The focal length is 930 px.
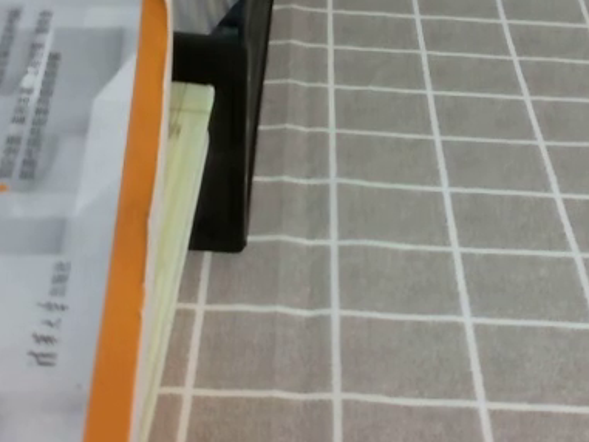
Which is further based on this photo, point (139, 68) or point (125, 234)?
point (139, 68)

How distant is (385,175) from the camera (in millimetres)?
403

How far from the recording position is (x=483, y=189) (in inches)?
15.75

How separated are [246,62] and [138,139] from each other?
0.075 m

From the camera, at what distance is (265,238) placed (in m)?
0.366

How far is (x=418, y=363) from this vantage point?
12.61 inches

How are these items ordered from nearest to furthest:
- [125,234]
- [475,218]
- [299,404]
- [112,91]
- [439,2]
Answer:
[125,234] < [112,91] < [299,404] < [475,218] < [439,2]

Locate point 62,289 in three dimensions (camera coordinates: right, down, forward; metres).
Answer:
(-0.049, 0.015, 0.203)

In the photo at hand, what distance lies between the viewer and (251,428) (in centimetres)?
29.6

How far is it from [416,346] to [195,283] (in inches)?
3.30

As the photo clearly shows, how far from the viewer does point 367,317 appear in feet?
1.104

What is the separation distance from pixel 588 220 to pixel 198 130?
18.6 cm

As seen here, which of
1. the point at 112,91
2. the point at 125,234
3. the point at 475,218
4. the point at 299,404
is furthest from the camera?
the point at 475,218

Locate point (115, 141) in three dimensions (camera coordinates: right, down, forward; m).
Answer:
(-0.046, -0.020, 0.242)

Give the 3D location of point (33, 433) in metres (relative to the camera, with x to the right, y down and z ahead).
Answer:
(-0.048, 0.039, 0.176)

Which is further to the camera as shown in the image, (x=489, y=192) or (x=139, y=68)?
(x=489, y=192)

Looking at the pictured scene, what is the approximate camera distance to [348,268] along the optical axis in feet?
1.168

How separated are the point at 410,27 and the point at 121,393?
0.366 meters

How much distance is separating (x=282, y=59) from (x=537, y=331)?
0.678 ft

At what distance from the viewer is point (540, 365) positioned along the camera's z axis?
323 millimetres

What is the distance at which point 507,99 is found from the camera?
1.501 feet

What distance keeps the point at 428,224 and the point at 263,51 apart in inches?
4.87

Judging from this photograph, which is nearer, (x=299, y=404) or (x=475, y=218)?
(x=299, y=404)
